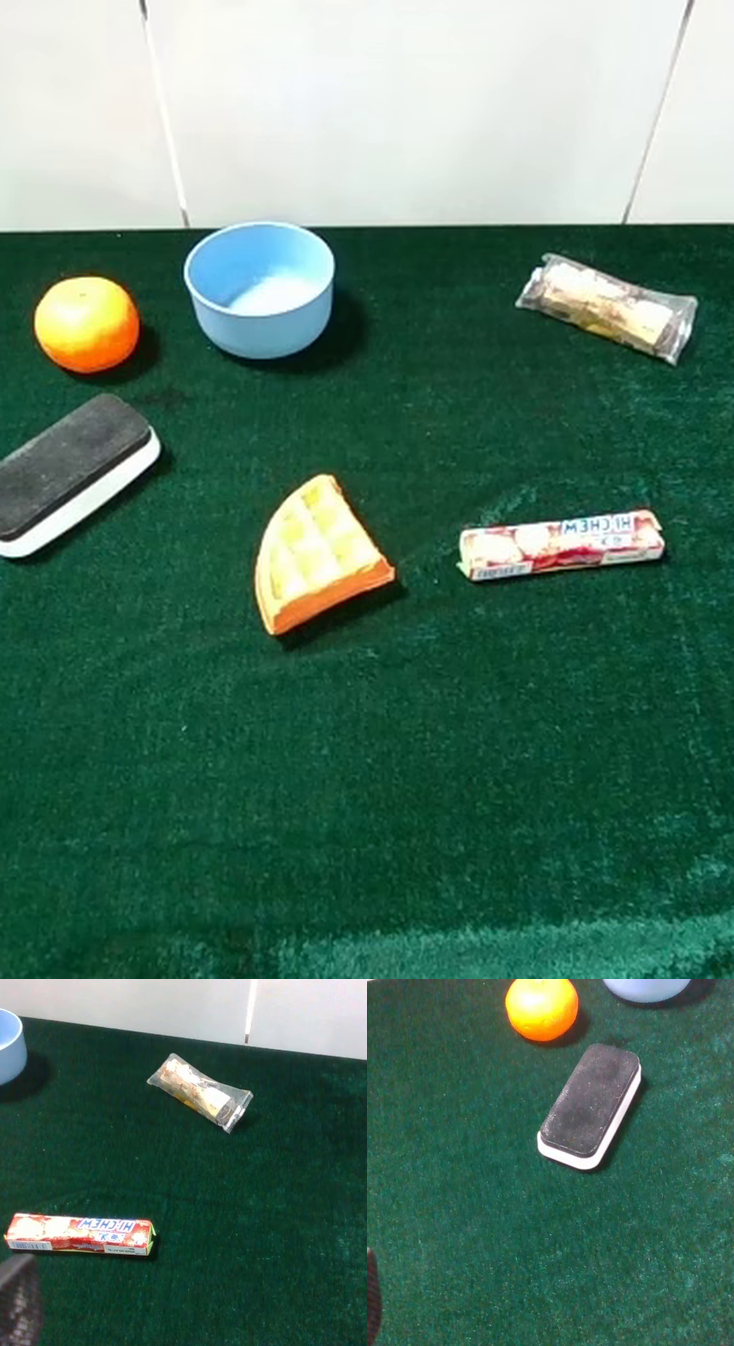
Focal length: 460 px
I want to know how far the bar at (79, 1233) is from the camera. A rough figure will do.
around 42 centimetres
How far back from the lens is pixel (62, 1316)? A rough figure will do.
around 39 centimetres
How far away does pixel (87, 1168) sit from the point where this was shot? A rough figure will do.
around 50 centimetres
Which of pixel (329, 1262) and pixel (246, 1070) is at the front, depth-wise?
pixel (329, 1262)
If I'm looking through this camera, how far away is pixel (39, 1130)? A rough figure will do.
around 54 centimetres
